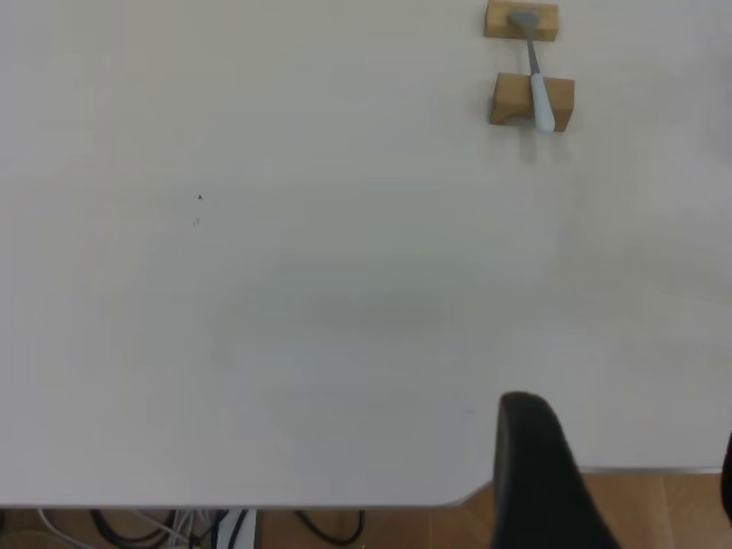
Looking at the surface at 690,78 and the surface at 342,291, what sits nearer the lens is the surface at 342,291.
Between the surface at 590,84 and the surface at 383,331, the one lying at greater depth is the surface at 590,84.
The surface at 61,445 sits 0.470 m from the camera.
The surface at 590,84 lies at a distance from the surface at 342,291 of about 0.278 m.
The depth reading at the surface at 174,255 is 0.528 m.
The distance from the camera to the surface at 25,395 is 0.485 m.
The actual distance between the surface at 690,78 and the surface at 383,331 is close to 0.342 m.
